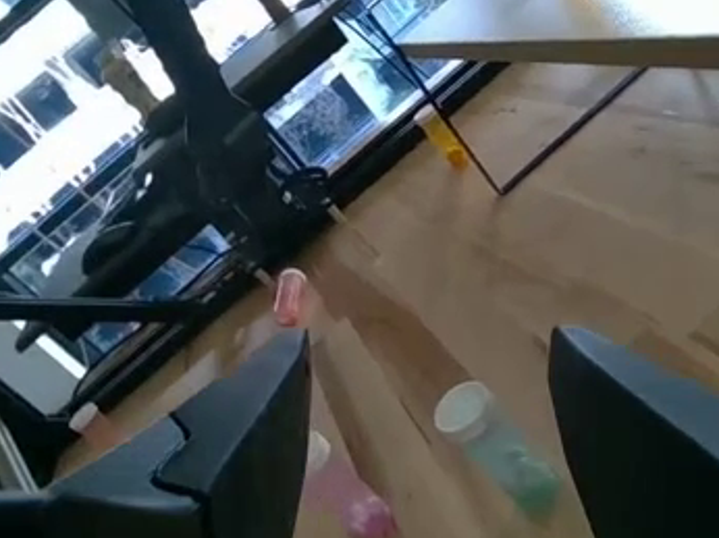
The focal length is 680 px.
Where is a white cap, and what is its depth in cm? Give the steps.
Location: (462, 410)
Edges: (450, 437), (477, 383)
Apparent span = √((477 - 450)² + (437 - 383)²) = 60 px
Physical span ≈ 2.6 cm
Distance = focal length · physical span / apparent span = 680 · 2.6 / 60 = 29.5 cm
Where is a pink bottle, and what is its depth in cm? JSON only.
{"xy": [337, 493], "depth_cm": 39.4}
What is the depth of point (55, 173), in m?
3.50
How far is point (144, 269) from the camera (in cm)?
109.6
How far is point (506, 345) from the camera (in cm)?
40.0
